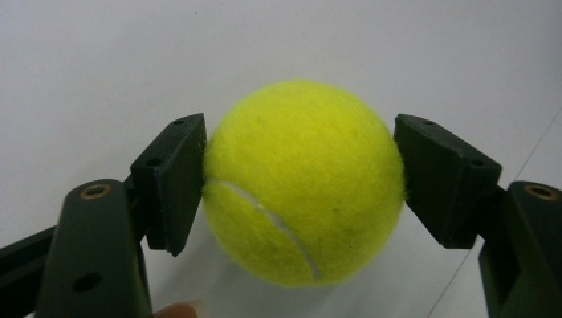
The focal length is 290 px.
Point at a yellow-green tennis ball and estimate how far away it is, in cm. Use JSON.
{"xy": [302, 190], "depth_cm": 8.1}
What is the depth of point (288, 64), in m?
0.155
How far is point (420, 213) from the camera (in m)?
0.094
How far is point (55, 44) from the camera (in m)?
0.142
